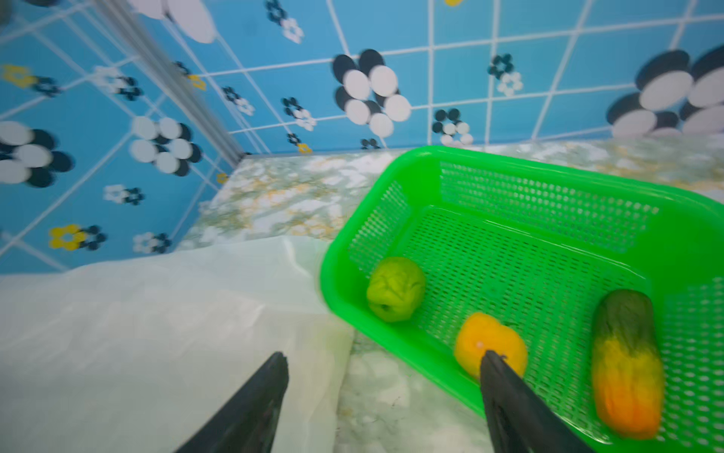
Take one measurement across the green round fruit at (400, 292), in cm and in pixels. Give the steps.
Actual span ≈ 6.5 cm
Edges: (372, 273), (419, 305)
Span in pixels = √((419 − 372)² + (305 − 273)²) = 57 px
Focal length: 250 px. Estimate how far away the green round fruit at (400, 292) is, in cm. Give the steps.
Depth = focal length × actual span ÷ span in pixels = 250 × 6.5 ÷ 57 = 28.5 cm
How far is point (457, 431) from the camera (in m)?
0.263
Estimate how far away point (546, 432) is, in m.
0.062
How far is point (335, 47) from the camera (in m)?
0.464
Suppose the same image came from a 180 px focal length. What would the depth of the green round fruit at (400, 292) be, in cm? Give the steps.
Depth = focal length × actual span ÷ span in pixels = 180 × 6.5 ÷ 57 = 20.5 cm
